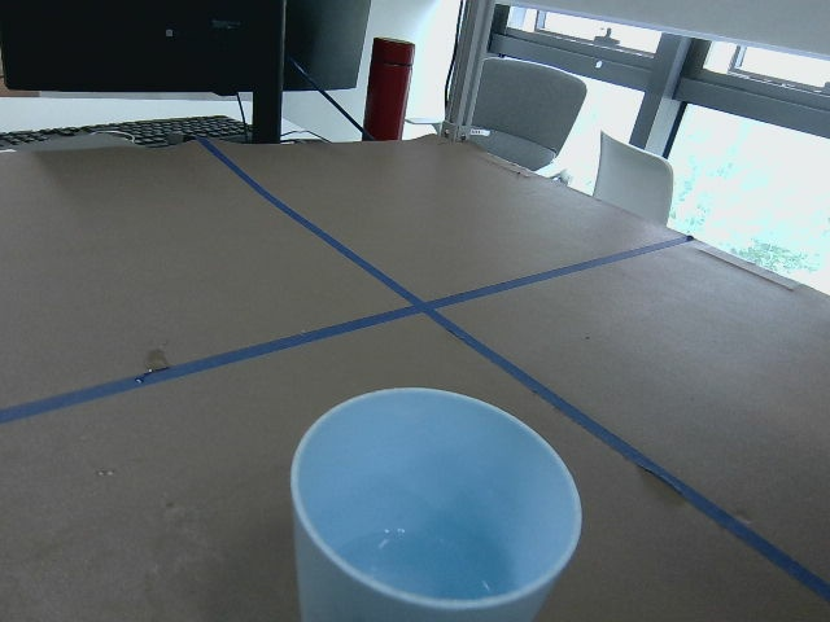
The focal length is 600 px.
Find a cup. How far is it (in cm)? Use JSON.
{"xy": [438, 511], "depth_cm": 21.2}
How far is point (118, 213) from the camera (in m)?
0.489
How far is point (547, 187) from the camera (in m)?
0.779
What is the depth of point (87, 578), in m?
0.209
